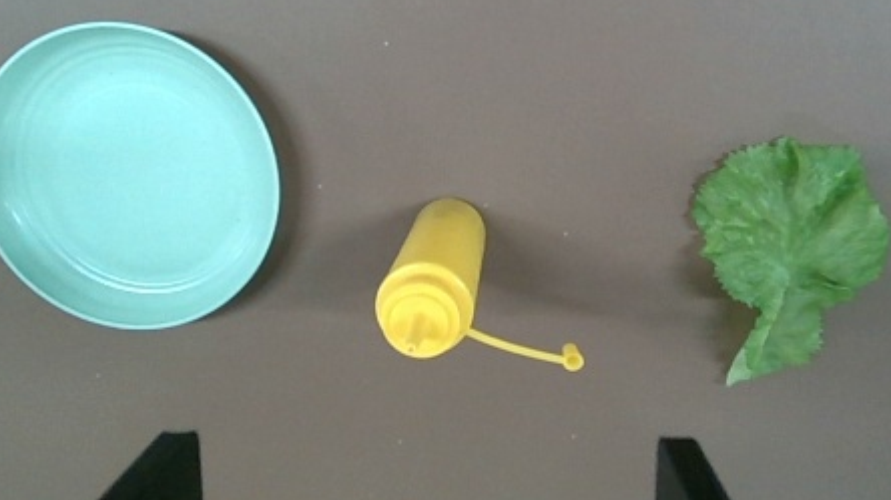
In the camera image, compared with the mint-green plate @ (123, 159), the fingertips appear lower.
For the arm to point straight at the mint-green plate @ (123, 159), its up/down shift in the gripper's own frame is 28 mm up.
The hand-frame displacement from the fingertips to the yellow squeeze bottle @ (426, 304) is 15 mm left, 24 mm down and 196 mm forward.
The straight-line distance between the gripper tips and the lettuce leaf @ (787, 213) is 382 mm.
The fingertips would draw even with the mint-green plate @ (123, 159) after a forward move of 346 mm.
